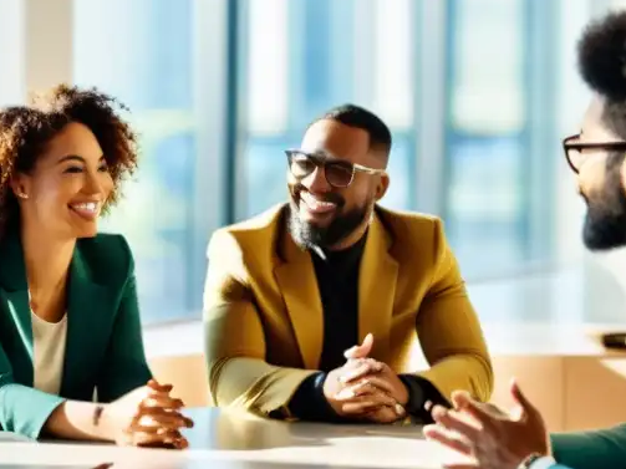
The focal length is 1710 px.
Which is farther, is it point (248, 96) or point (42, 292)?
point (248, 96)

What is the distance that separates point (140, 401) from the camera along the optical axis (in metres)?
3.13

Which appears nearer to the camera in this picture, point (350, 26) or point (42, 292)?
point (42, 292)

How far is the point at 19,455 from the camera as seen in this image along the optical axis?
307 cm

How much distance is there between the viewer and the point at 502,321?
7.28 metres

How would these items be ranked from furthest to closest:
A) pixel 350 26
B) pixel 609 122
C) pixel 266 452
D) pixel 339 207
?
pixel 350 26, pixel 339 207, pixel 266 452, pixel 609 122

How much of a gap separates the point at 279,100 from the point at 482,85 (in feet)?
6.96

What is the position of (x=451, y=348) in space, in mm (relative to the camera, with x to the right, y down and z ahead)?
(316, 262, 3909)

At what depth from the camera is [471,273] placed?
8886 mm

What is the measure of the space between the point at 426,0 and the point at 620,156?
238 inches

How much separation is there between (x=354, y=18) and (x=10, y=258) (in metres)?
4.70

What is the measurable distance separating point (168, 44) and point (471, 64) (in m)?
2.82

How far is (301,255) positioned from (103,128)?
0.53m

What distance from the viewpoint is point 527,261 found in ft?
31.0

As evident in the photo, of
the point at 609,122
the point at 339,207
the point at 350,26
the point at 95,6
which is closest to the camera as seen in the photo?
the point at 609,122

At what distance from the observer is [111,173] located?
12.5 ft

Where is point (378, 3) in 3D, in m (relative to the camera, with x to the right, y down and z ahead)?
(0.31, -1.10, 8.19)

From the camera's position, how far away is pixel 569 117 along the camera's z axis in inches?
342

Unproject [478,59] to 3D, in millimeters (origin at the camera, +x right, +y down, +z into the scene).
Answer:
(877, -930, 9108)

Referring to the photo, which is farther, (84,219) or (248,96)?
(248,96)

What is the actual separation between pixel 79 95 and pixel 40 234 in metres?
0.39

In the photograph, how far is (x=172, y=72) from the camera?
663cm

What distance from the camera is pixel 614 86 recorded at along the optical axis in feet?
8.02
